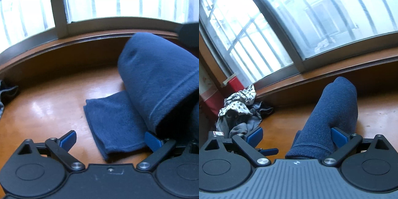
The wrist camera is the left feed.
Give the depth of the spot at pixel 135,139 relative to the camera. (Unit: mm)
168 millimeters
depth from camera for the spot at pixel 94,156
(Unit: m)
0.169 meters
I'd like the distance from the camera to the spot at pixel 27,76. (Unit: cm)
32.7 centimeters
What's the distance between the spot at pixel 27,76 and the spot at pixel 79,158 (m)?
0.318 meters
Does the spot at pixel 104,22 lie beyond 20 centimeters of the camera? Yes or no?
yes
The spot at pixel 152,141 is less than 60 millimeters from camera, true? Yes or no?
no
